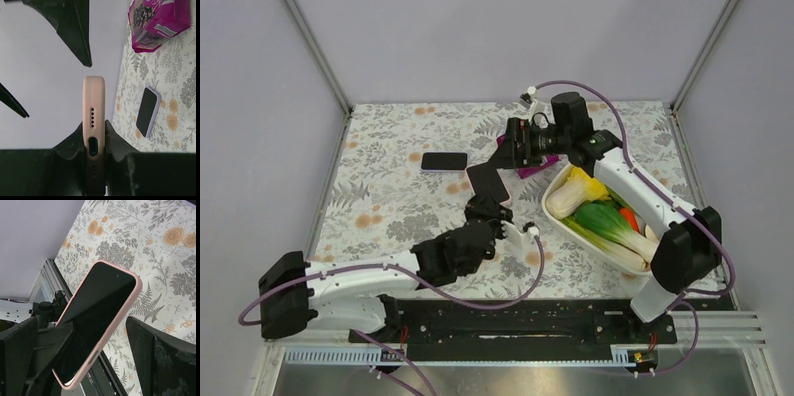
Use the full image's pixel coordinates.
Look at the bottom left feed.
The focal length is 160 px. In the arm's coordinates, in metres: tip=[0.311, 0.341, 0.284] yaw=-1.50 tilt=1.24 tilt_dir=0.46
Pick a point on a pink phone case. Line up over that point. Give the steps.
Pink phone case: at (135, 292)
Spot straight below the gripper: (103, 321)
Offset right in the image ≈ 0.034 m
Offset up in the image ≈ 0.028 m
Image right, in the arm's axes = (cos(yaw), sin(yaw)) = (cos(-1.50), sin(-1.50)) = (0.071, -0.997)
Image up, in the arm's axes = (-sin(yaw), cos(yaw)) = (0.997, 0.071)
Move = offset right · image right + offset up · image up = 0.034 · (0.071, -0.997) + 0.028 · (0.997, 0.071) = (0.030, -0.032) m
New position = tip + move = (0.311, 0.341) + (0.030, -0.032) = (0.341, 0.309) m
Length of the move = √(0.030² + (-0.032)²) = 0.044 m
Lined up to begin with (within 0.02 m)? 0.044 ≥ 0.02, so no
